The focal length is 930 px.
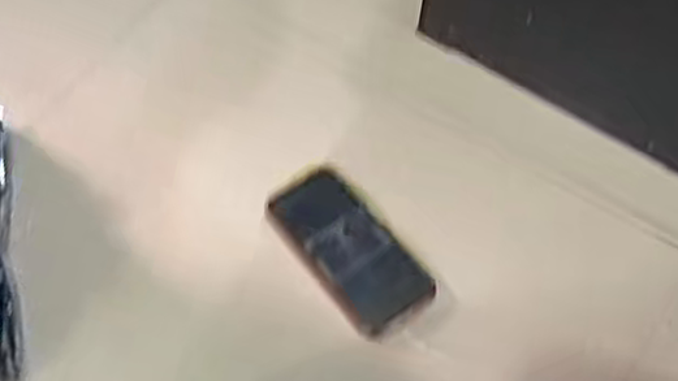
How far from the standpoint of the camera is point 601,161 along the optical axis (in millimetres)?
923

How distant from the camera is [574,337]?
81.9cm

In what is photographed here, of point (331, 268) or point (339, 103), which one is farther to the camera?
point (339, 103)

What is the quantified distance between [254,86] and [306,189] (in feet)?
0.57

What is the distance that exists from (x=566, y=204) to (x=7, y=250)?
0.53 m

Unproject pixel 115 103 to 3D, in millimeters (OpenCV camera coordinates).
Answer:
(-248, -97, 1019)

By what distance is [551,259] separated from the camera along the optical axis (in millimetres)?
868

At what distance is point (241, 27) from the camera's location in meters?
1.00

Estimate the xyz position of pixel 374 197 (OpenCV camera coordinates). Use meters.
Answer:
(0.033, 0.006, 0.891)

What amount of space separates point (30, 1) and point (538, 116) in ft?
1.86

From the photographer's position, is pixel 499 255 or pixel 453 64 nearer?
pixel 499 255

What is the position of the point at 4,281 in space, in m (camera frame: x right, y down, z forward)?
(-0.294, 0.080, 0.800)

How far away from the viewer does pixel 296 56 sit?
992 millimetres

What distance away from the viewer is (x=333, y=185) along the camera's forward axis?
0.89m

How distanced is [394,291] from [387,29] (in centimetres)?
30.7

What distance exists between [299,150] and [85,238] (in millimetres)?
234

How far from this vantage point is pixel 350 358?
0.80 meters

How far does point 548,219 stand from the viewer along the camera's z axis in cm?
89.2

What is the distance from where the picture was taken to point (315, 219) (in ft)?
2.80

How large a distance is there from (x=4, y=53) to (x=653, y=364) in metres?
0.74

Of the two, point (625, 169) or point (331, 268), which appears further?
point (625, 169)
